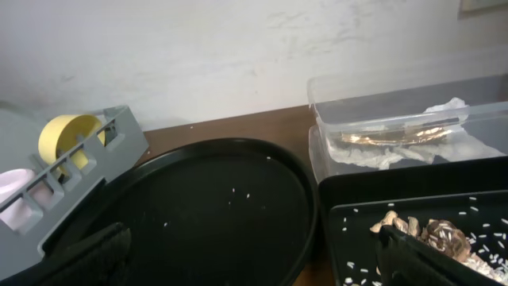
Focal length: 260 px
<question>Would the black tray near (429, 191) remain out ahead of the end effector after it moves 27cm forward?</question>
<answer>no</answer>
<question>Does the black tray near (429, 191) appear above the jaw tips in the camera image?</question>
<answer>yes</answer>
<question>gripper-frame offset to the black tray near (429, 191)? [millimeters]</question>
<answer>207mm right; 105mm down; 178mm forward</answer>
